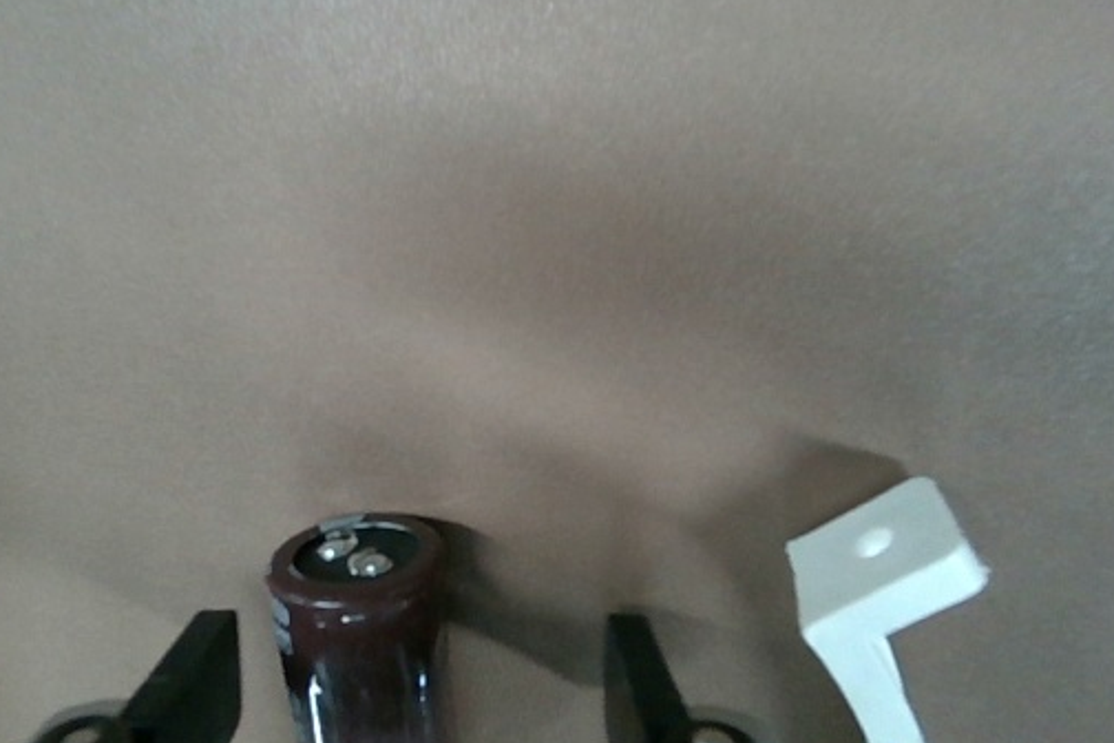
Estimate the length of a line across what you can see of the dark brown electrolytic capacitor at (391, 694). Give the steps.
Physical size: about 2.6 cm
Opposite edges: (290, 704), (448, 690)
Size in the image = sqrt((448 - 290)^2 + (704 - 690)^2) = 159 px
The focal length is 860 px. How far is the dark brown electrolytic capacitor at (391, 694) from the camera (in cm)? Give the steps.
Distance from the camera = focal length * physical size / size in the image = 860 * 2.6 / 159 = 14.1 cm
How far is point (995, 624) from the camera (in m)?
0.14
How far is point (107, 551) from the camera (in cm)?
17.2
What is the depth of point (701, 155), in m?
0.13
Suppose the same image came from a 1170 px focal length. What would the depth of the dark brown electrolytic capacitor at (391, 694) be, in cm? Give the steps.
Distance from the camera = focal length * physical size / size in the image = 1170 * 2.6 / 159 = 19.1 cm
